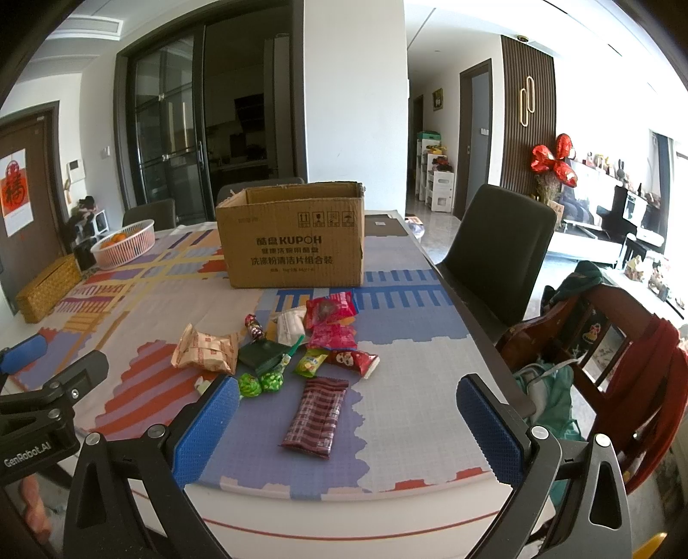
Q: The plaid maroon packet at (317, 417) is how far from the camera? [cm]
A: Its depth is about 22.7 centimeters.
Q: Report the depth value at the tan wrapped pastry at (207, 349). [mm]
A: I'd estimate 273 millimeters.
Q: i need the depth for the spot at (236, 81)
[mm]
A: I'd say 2402 millimeters.
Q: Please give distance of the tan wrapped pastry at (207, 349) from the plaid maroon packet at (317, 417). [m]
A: It comes to 0.152 meters.
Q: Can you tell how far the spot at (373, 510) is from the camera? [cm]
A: Roughly 15.7 centimeters.
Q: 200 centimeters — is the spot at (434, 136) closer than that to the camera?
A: no
